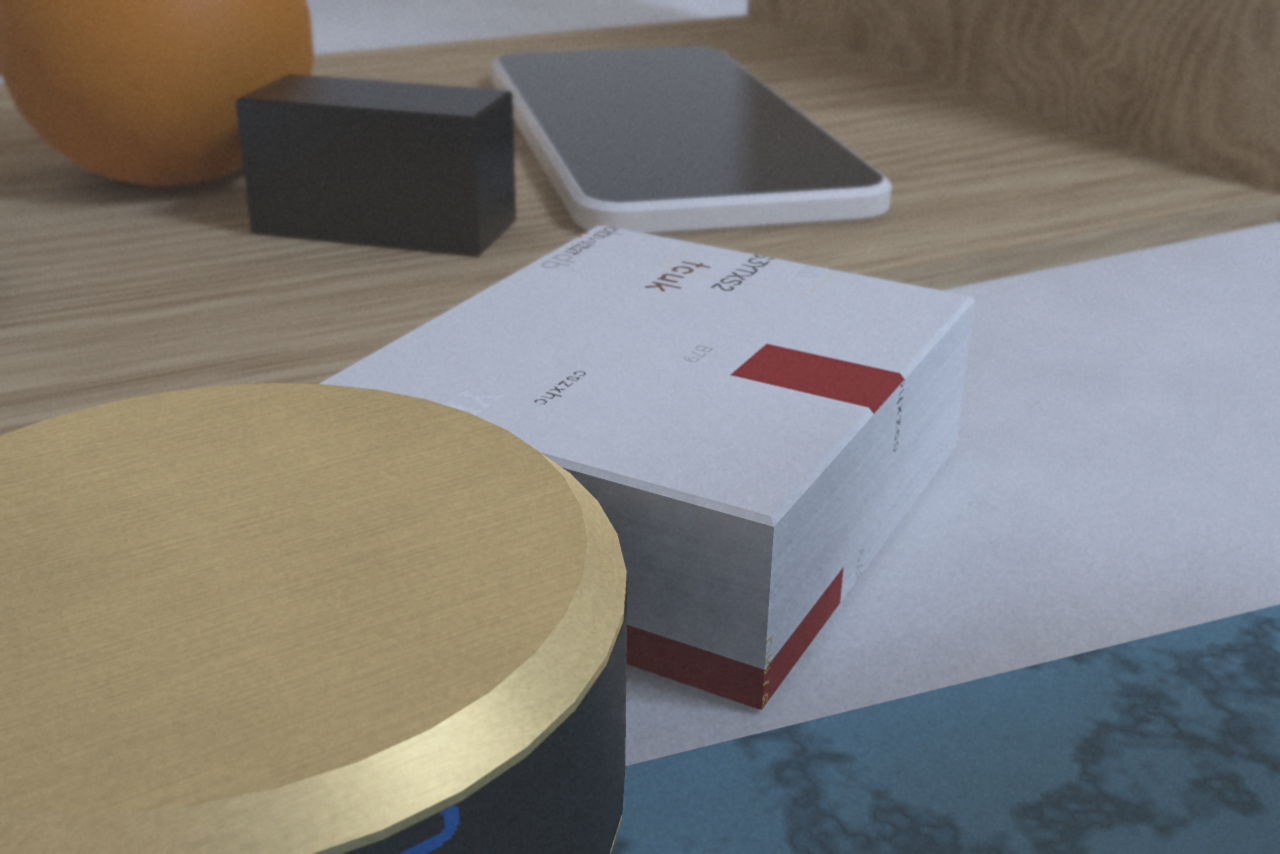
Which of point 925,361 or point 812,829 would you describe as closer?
point 812,829

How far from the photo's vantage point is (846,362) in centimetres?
20.0

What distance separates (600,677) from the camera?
0.13m

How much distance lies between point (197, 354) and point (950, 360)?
13.3cm

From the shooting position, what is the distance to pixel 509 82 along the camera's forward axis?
1.328 ft

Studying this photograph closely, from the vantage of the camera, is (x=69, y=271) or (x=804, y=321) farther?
(x=69, y=271)

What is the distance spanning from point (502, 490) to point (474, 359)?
0.05 metres

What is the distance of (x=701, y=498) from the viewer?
16.6 cm

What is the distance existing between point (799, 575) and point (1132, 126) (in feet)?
0.84

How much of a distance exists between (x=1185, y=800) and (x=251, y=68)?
24.6 centimetres

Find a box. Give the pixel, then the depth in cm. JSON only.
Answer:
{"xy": [710, 427], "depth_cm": 18.2}

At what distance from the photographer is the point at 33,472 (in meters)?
0.15

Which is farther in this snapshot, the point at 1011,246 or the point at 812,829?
the point at 1011,246

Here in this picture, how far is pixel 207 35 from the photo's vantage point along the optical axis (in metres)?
0.30

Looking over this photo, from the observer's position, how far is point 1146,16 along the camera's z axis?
1.213 feet

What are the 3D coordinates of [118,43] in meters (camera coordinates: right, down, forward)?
(-0.111, -0.082, 0.298)

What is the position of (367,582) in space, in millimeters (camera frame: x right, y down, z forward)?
(-26, 15, 135)

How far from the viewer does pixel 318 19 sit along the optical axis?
556mm
